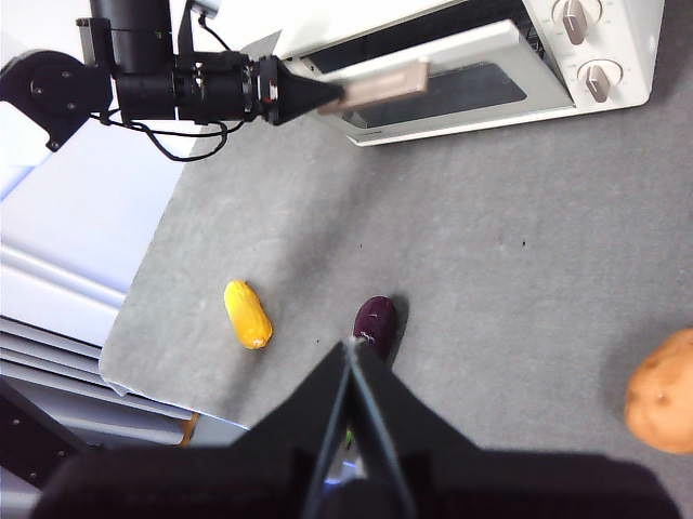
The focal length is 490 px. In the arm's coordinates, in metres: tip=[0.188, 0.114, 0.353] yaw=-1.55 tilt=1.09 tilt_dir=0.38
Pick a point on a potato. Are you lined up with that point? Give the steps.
Potato: pixel (662, 395)
Spot straight below the gripper: (604, 510)
Gap right in the image ≈ 0.064 m
Gap up in the image ≈ 0.059 m
Image right, in the arm's axes = (cos(yaw), sin(yaw)) = (cos(-1.55), sin(-1.55)) = (0.021, -1.000)
Image up, in the arm's axes = (-sin(yaw), cos(yaw)) = (1.000, 0.021)
Move = gap right * image right + gap up * image up = 0.064 * (0.021, -1.000) + 0.059 * (1.000, 0.021) = (0.060, -0.063) m
Goal = tip + move = (0.188, 0.114) + (0.060, -0.063) = (0.248, 0.051) m
Length of the move = sqrt(0.060^2 + (-0.063)^2) = 0.087 m
Lined up (within 0.02 m)? 0.087 >= 0.02, so no
